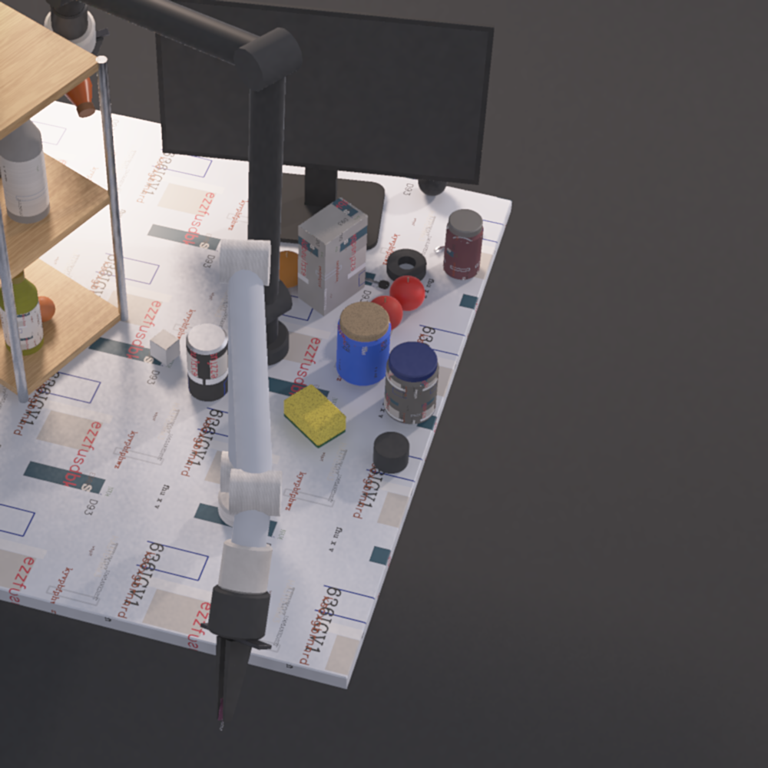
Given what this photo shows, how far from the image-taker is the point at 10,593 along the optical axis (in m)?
2.94

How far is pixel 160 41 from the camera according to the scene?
324.6cm

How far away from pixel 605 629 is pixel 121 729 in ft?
2.97

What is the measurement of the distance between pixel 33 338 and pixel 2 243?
32.1cm

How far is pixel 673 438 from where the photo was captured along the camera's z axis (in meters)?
4.01

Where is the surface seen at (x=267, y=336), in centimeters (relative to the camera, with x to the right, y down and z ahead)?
(-18.8, -7.6, 322.6)

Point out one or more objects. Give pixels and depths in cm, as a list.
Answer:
- cylinder [391, 452]: 309.5 cm
- sponge [314, 415]: 313.9 cm

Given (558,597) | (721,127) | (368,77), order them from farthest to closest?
1. (721,127)
2. (558,597)
3. (368,77)

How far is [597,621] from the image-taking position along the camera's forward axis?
12.173 ft

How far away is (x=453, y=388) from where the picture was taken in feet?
13.39

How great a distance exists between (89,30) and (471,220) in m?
0.70

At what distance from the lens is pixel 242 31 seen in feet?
9.27

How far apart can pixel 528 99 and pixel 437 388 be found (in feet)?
5.53

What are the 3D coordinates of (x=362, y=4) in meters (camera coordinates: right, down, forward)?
(-0.052, -0.935, 4.904)

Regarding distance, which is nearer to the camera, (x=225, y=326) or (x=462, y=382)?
(x=225, y=326)

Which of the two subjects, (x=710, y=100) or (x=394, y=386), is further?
(x=710, y=100)

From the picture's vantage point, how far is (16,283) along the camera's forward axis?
3127 mm

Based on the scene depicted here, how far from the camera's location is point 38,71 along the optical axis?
2.88 meters
